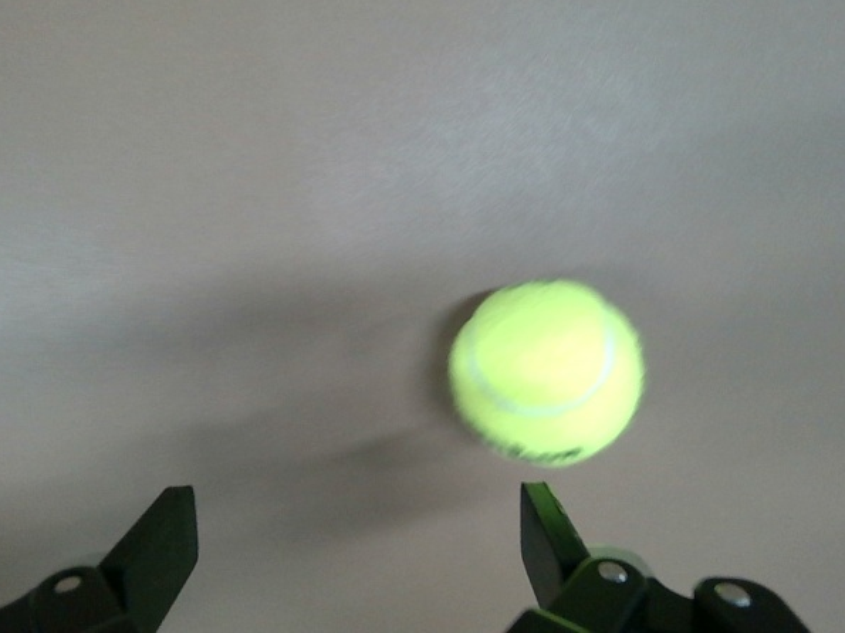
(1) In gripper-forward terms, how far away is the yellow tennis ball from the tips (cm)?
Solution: 1.9 centimetres
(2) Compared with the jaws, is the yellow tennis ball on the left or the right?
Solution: right
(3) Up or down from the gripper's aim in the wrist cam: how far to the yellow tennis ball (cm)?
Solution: 3.6 centimetres up
